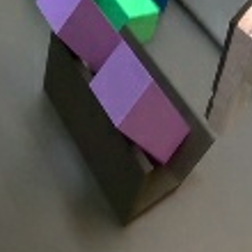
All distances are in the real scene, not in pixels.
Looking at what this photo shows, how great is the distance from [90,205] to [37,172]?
42mm

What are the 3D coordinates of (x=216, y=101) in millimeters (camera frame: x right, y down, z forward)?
(30, -6, 120)

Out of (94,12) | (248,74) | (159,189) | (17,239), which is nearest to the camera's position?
(248,74)

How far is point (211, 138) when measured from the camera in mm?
287

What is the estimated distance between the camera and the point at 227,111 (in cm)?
11.8

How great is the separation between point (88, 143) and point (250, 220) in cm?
14.6

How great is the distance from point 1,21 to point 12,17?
0.014 meters

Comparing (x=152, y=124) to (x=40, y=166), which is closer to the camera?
(x=152, y=124)

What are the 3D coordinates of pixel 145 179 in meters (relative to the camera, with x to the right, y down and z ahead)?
(0.013, 0.026, 0.234)

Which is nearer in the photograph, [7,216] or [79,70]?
[7,216]

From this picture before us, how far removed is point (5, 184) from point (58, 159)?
4.3cm

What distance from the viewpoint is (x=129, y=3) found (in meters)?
0.376

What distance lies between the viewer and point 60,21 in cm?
24.0

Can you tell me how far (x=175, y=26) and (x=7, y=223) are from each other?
0.286 m

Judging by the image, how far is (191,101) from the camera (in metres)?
0.369

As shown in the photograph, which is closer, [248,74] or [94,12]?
[248,74]

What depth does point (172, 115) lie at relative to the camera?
0.252 metres

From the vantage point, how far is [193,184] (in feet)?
1.007

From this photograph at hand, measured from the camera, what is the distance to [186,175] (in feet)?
0.957

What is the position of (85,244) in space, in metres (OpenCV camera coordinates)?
(-0.027, 0.060, 0.245)

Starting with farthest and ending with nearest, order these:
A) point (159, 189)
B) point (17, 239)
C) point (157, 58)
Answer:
point (157, 58), point (159, 189), point (17, 239)

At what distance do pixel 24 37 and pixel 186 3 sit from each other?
0.739ft

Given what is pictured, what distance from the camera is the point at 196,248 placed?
0.273 metres
